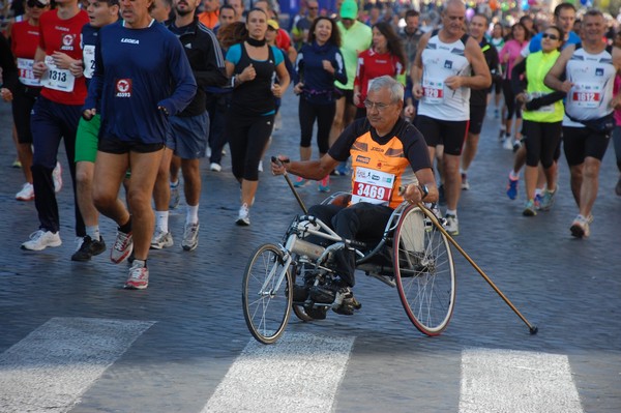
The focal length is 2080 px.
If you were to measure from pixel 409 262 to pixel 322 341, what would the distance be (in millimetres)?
813

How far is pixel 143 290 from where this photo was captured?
13336 millimetres

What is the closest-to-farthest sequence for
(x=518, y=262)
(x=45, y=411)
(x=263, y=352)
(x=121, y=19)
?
(x=45, y=411) → (x=263, y=352) → (x=121, y=19) → (x=518, y=262)

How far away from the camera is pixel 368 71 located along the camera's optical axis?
76.2ft

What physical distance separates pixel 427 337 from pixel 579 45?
26.6 ft

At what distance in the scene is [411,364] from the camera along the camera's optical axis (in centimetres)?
1075

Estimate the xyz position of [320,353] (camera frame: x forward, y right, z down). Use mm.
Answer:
(10851, 51, 767)

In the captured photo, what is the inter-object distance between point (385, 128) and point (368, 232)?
707 mm

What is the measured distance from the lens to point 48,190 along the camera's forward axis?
15.2 m

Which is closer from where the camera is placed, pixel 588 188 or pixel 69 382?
pixel 69 382

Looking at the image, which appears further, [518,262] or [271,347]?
[518,262]

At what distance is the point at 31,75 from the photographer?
18.2 m

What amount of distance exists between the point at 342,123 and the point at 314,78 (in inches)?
82.5

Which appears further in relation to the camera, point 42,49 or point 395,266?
point 42,49

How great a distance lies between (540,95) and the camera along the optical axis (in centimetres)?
2064

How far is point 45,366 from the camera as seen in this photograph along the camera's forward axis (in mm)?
10011

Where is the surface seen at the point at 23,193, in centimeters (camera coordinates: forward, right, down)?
(1916, -265, -12)

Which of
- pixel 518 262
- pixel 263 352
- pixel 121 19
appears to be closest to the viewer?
pixel 263 352

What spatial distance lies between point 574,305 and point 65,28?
4.32 m

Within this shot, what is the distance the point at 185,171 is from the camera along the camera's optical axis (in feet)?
53.9

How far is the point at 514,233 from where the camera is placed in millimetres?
18783

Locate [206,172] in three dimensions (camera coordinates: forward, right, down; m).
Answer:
(24.00, -1.20, -0.39)

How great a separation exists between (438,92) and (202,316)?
687 centimetres
